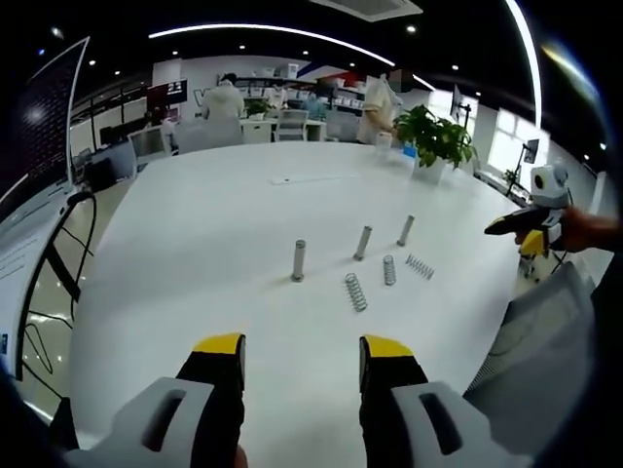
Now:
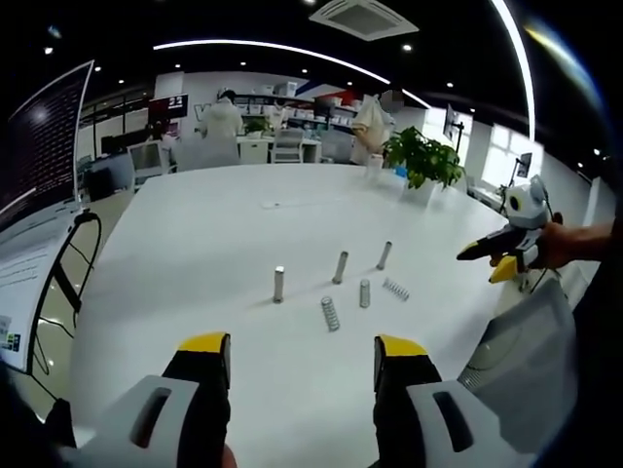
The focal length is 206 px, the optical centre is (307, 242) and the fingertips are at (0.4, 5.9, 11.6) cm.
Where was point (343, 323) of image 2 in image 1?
[369, 302]
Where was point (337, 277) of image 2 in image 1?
[359, 253]
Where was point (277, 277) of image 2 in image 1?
[298, 252]
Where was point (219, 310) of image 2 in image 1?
[232, 293]
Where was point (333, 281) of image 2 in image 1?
[354, 257]
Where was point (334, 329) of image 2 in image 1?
[361, 308]
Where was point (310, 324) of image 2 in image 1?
[333, 303]
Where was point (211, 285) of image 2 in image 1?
[222, 264]
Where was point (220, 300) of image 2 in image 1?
[233, 281]
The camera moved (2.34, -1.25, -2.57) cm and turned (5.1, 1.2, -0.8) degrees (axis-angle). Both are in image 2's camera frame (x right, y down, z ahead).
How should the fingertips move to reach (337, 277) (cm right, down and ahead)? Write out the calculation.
Same point in image 1: (359, 253)
Lens distortion: small
With the camera's turn undone = (359, 253) rotated by (-5.1, -1.2, 0.8) degrees = (355, 272)
Parallax in x = 355 - 337 = 18 px
Pixels from centre = 355 - 307 = 48 px
Depth = (focal length * move right - pixels from centre * move ahead) / parallax = (206 * 2.34 - 48 * (-2.57)) / 18 = (482.04 - (-123.36)) / 18 = 605.4 / 18 = 33.6 cm
Right of the camera = (x - centre x) * depth / focal length = (337 - 307) * 33.6 / 206 = 4.9 cm
Down from the camera = (y - centre y) * depth / focal length = (277 - 242) * 33.6 / 206 = 5.7 cm
Offset = (right, down, depth) - fingertips = (4.9, 5.7, 33.6) - (0.4, 5.9, 11.6) = (4.5, -0.2, 22.0) cm
If I closed now, would that point be between the fingertips? no
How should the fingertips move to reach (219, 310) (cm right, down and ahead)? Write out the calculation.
Same point in image 1: (232, 293)
Lens distortion: small
With the camera's turn undone = (232, 293) rotated by (-5.1, -1.2, 0.8) degrees = (224, 312)
Parallax in x = 224 - 219 = 5 px, too small to triangulate
Estimated depth ~ 26.0 cm
Right of the camera ~ -12.3 cm
Down from the camera ~ 9.5 cm
Offset = (right, down, depth) - fingertips = (-12.3, 9.5, 26.0) - (0.4, 5.9, 11.6) = (-12.7, 3.6, 14.4) cm
If I closed now, would that point be between the fingertips? no
